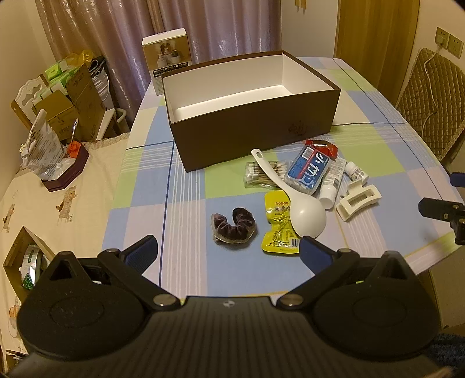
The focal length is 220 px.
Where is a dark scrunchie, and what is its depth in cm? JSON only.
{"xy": [243, 217], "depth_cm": 30.8}
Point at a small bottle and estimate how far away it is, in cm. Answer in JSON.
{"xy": [354, 172], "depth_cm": 35.1}
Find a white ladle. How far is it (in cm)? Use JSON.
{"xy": [307, 214], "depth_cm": 29.8}
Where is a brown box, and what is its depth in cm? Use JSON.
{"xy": [276, 104], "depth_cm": 35.6}
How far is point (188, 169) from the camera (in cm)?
41.4
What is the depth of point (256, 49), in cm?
145.3
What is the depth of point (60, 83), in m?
0.77
